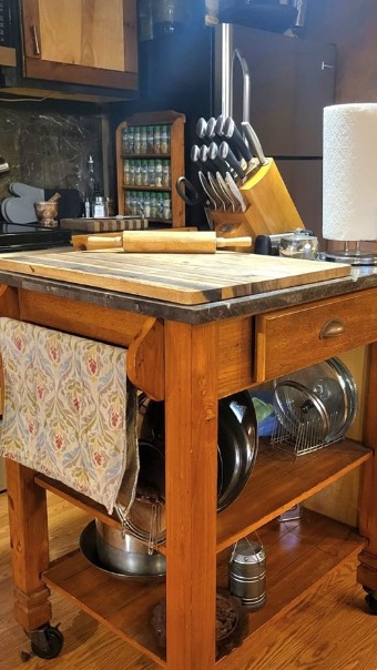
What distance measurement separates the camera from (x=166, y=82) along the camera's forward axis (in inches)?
106

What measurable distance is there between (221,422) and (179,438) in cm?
33

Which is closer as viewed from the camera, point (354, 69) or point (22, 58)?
point (22, 58)

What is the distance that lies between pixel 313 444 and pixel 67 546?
2.70 feet

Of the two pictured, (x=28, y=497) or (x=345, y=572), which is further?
(x=345, y=572)

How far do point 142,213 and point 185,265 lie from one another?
1.82 meters

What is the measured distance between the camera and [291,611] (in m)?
1.60

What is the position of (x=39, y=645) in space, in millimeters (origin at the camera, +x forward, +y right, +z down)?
(1449, -335, 697)

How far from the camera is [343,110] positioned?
135 cm

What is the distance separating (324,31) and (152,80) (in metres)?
0.96

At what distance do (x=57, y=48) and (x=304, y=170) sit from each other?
3.84 ft

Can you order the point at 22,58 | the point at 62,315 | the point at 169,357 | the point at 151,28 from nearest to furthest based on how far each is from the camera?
1. the point at 169,357
2. the point at 62,315
3. the point at 22,58
4. the point at 151,28

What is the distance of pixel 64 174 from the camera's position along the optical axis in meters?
2.95

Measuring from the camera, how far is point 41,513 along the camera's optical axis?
1.42 m

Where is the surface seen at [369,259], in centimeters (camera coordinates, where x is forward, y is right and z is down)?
(139, 40, -17)

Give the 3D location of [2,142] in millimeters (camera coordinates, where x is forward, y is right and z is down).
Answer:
(2692, -781, -809)

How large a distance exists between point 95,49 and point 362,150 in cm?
160

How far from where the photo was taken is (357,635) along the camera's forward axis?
1.51m

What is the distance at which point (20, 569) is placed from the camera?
4.68 feet

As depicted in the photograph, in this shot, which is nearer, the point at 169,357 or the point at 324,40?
the point at 169,357

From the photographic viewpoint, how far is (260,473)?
143cm

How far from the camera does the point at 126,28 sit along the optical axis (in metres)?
2.65

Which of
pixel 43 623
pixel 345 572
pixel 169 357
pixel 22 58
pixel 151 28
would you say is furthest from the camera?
pixel 151 28
